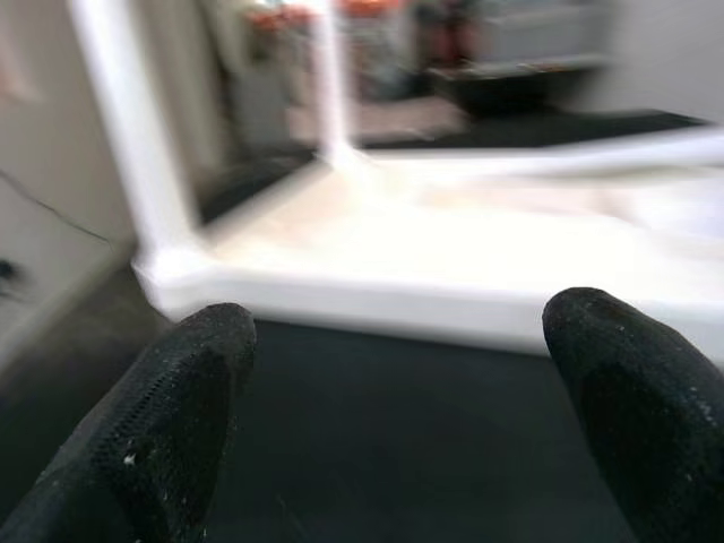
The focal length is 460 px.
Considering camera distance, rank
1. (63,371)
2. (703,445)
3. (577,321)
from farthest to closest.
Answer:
(63,371)
(577,321)
(703,445)

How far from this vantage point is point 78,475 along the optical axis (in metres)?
0.056

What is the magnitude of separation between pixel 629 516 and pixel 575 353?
2.7cm

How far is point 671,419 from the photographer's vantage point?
6.4 centimetres

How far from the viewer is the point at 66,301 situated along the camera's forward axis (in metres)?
0.397

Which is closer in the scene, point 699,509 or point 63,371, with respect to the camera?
point 699,509

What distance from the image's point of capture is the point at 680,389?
63 millimetres

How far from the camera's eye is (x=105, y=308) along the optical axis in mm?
374

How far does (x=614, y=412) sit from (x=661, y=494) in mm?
13

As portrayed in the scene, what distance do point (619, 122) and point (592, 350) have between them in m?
0.707

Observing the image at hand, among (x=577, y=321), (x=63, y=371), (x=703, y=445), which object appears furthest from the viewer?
(x=63, y=371)

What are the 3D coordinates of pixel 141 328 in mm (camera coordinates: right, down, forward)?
(-162, 46, 338)

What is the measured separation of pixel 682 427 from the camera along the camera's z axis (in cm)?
6.2

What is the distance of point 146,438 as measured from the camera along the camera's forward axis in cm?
6.1

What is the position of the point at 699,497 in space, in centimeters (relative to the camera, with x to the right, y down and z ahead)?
(4.4, 3.0, 6.0)

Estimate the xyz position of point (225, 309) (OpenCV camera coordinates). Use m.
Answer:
(-0.027, 0.009, 0.091)

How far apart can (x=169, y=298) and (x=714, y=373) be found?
0.350 metres

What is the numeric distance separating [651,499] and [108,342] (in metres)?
0.344

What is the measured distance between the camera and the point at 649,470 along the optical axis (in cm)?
6.8

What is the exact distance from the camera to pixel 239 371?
0.287 feet
